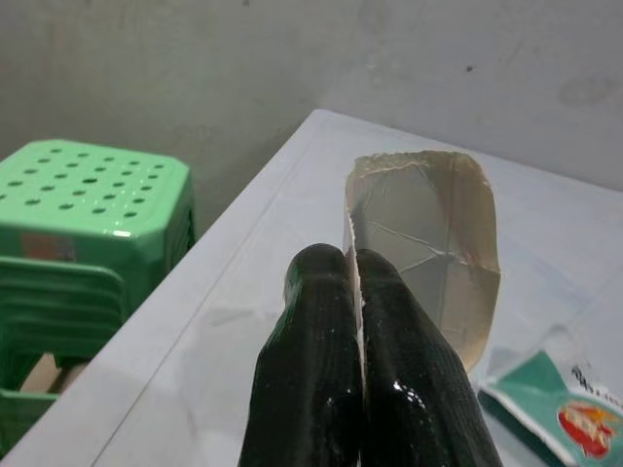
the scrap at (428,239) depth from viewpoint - 13.0 cm
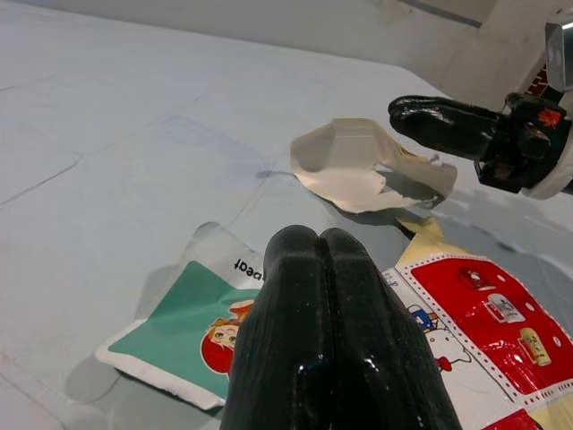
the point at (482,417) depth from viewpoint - 14.4 cm
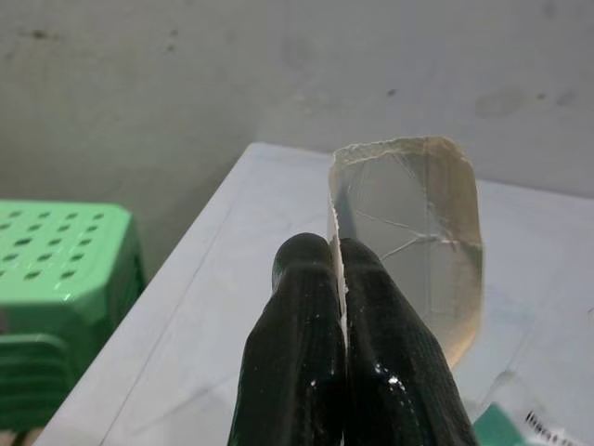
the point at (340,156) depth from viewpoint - 12.5 cm
